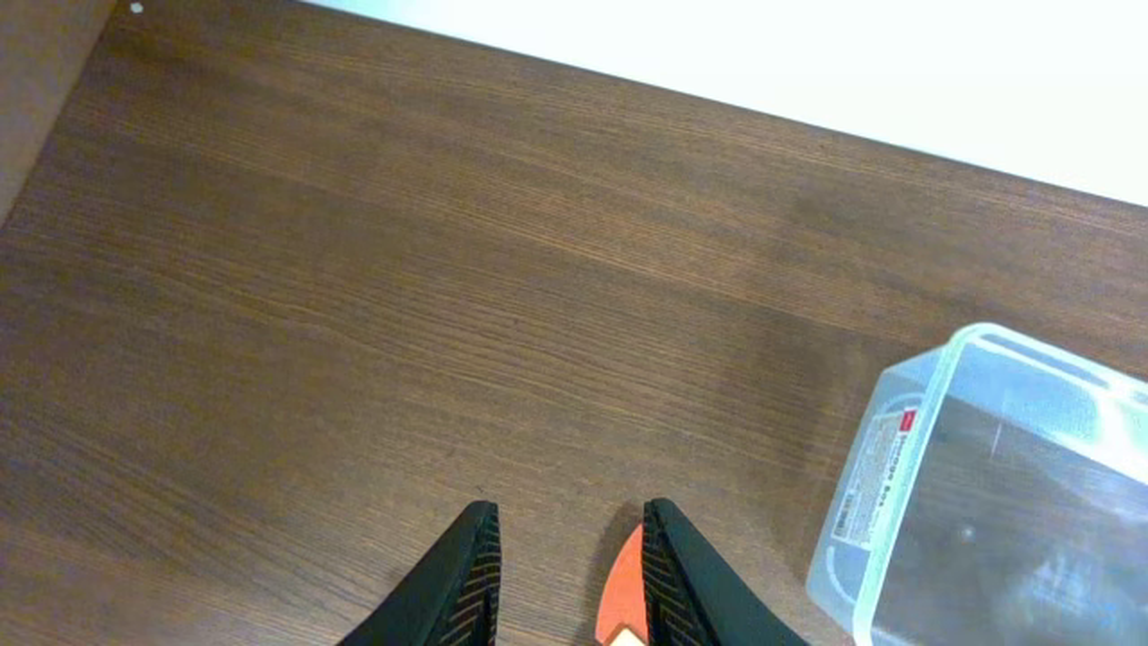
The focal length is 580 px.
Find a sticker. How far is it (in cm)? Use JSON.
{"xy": [863, 512], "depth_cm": 32.6}
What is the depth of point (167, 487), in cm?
38.6
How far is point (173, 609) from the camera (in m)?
0.370
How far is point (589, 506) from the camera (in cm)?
38.1
